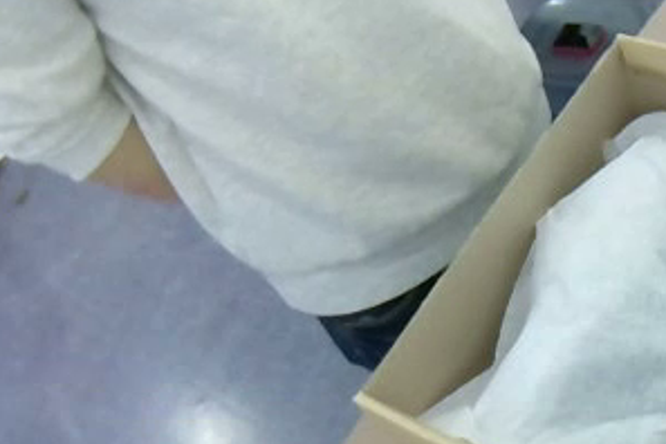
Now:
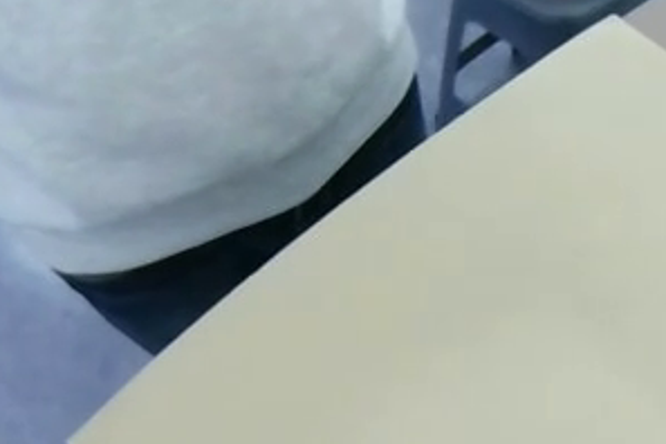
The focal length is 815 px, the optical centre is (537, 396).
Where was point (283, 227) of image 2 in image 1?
hidden
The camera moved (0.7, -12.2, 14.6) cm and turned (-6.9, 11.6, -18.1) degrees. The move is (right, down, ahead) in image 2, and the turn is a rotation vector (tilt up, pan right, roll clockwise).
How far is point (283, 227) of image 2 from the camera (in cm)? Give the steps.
Match in image 1: hidden, so can't triangulate
Depth by eye ≈ 58.3 cm
